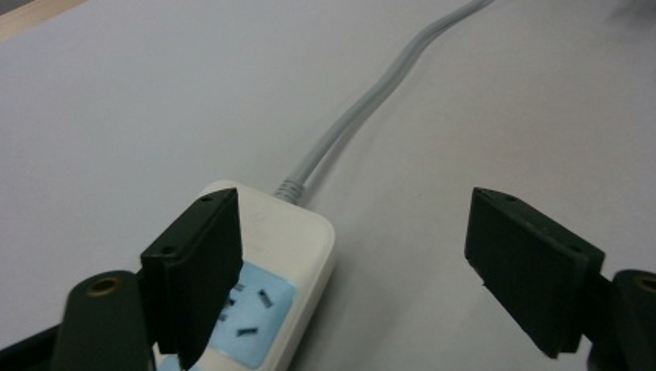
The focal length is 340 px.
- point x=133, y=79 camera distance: 26.0 centimetres.
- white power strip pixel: x=271, y=255
